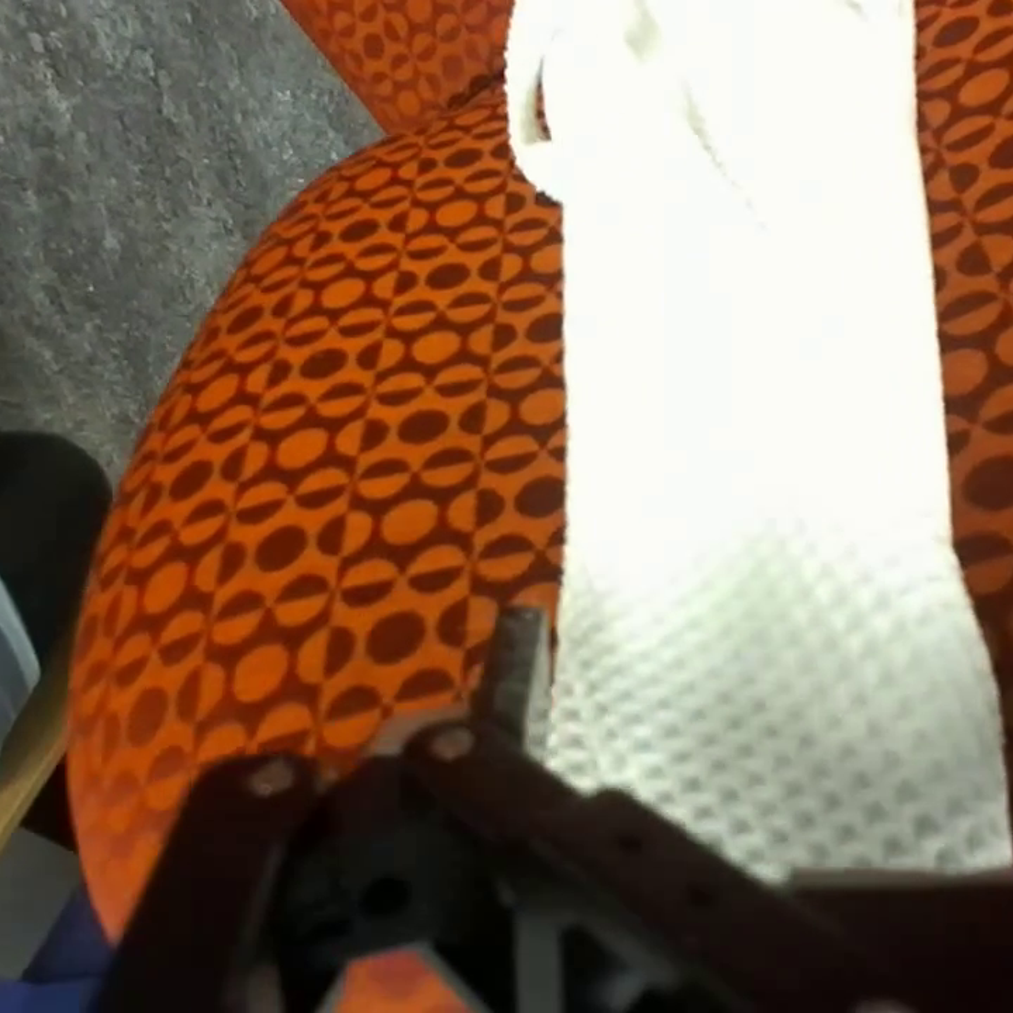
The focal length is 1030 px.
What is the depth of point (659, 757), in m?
0.17
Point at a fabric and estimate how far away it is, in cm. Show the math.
Position in the image: (760, 421)
Edge pixels: (567, 446), (945, 424)
Apparent size = sqrt((945 - 567)^2 + (446 - 424)^2) = 379 px
Actual size: about 7.3 cm
Depth = focal length * actual size / apparent size = 1030 * 7.3 / 379 = 19.8 cm
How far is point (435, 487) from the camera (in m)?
0.23
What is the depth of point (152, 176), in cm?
114.4
